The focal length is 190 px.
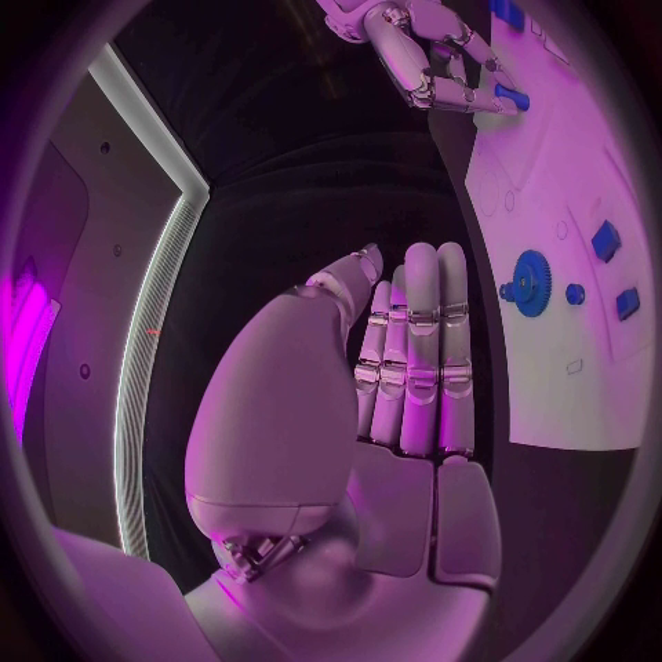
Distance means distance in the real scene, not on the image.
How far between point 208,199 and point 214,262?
28.73 inches

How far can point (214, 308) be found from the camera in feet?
2.60

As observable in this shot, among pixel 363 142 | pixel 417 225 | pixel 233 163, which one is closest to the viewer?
pixel 417 225

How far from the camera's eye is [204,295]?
0.84 meters

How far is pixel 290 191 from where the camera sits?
32.52 inches

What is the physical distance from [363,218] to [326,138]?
1.953 feet

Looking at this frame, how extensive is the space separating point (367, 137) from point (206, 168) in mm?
1318

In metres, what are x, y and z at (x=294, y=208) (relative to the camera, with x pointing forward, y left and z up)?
(0.780, 0.181, 0.449)

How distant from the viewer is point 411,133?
2.293 ft

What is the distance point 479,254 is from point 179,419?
1224 millimetres

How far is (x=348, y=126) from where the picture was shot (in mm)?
774

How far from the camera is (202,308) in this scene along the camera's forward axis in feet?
2.71

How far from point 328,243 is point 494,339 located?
0.58 meters

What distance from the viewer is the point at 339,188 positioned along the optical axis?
2.387 feet

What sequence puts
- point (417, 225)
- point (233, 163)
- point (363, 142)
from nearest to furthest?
point (417, 225)
point (363, 142)
point (233, 163)

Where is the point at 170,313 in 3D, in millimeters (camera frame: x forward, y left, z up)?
(943, 1063, 92)

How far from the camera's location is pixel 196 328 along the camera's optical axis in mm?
805

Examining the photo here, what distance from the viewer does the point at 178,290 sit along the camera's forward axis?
3.179ft

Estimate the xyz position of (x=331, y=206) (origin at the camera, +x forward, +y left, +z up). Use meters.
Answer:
(0.714, 0.010, 0.416)

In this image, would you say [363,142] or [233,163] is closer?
[363,142]

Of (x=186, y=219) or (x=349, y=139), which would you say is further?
(x=186, y=219)

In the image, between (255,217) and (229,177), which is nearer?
(255,217)

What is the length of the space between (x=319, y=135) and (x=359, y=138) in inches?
9.43
